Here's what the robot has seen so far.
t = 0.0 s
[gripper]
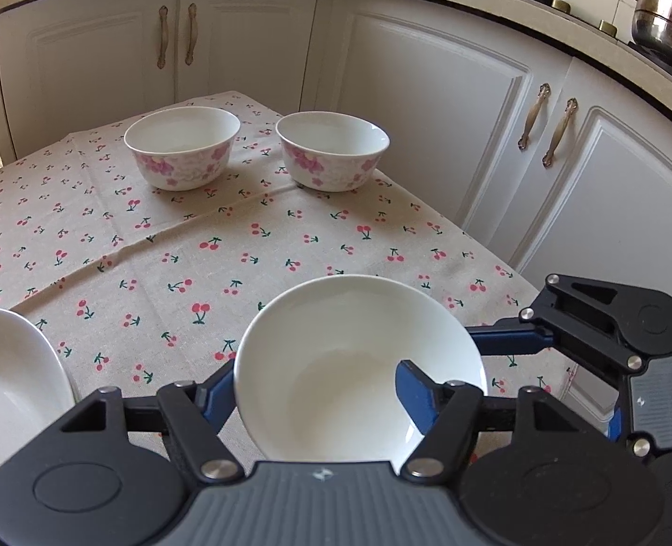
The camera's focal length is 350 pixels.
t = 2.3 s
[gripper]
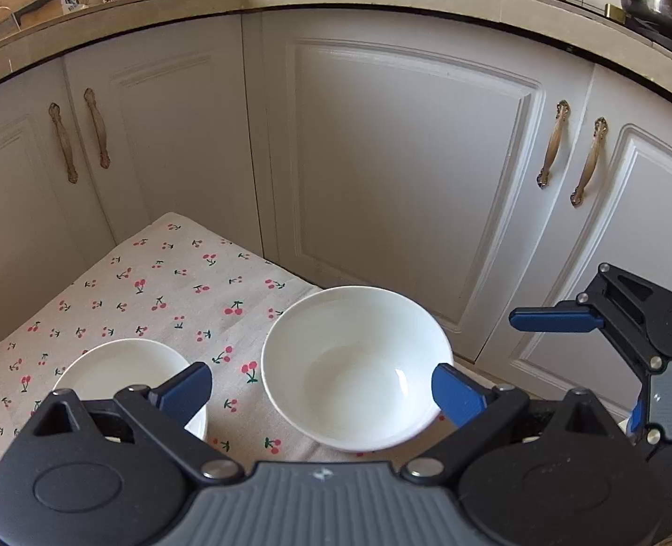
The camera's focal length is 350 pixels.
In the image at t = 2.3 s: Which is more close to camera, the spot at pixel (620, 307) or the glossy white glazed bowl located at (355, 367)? spot at pixel (620, 307)
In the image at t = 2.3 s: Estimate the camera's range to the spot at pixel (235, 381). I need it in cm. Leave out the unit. 22.6
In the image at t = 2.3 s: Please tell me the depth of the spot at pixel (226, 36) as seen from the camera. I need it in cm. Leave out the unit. 55.4
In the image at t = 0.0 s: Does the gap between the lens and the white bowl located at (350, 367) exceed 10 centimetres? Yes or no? yes
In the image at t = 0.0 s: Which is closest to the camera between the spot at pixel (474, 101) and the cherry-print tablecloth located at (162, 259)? cherry-print tablecloth located at (162, 259)
